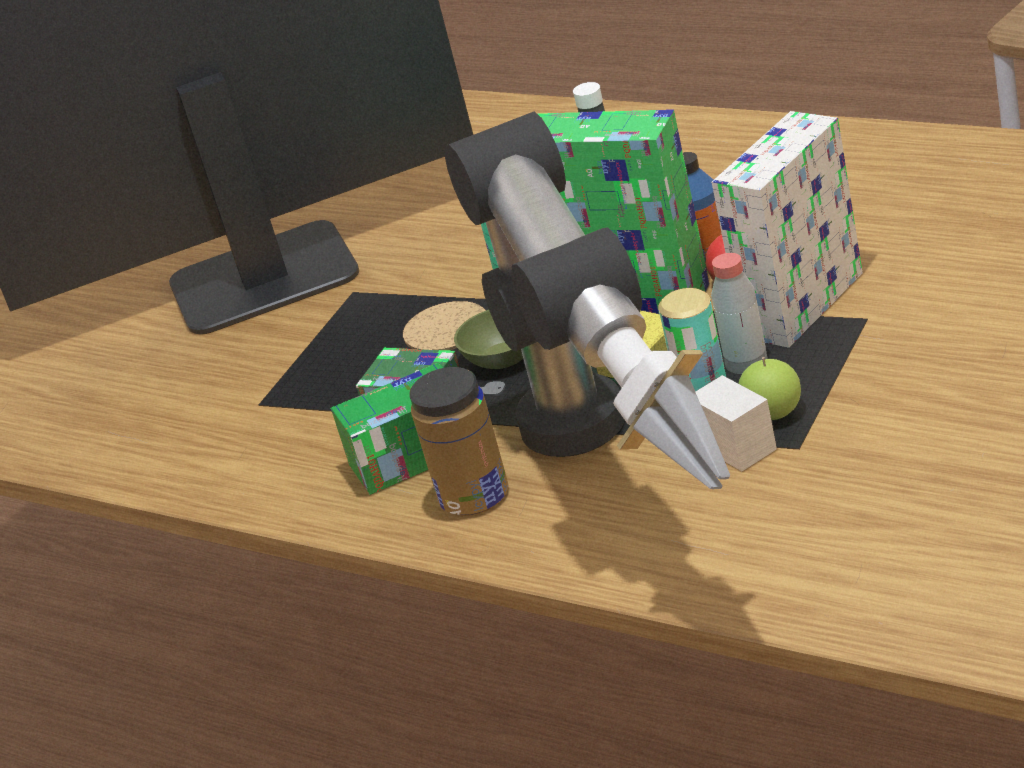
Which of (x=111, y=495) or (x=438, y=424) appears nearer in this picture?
(x=438, y=424)

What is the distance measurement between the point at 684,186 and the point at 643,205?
59 millimetres

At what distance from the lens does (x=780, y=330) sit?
7.667ft

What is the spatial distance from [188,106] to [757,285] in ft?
2.341

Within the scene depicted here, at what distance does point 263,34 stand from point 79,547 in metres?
1.201

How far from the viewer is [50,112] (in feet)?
8.341

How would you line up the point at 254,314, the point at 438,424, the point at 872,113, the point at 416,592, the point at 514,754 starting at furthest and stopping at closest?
the point at 872,113 → the point at 416,592 → the point at 514,754 → the point at 254,314 → the point at 438,424

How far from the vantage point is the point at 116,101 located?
2561 mm

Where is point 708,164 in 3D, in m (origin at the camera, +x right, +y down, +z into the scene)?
(0.243, -0.271, 2.723)

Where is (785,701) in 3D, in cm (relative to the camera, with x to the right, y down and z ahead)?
(35.3, 41.0, 284.4)

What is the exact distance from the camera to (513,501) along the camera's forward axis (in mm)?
2229

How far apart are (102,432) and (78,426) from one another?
40 mm

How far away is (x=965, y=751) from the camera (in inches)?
106.30

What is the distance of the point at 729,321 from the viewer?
2289 mm

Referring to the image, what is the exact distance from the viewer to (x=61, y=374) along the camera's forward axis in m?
2.648

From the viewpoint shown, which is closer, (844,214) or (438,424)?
(438,424)

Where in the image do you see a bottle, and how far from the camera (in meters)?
(736,314), 2.282 meters

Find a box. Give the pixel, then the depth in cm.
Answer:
(791,222), 229.9 cm

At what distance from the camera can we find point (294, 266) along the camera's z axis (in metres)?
2.721
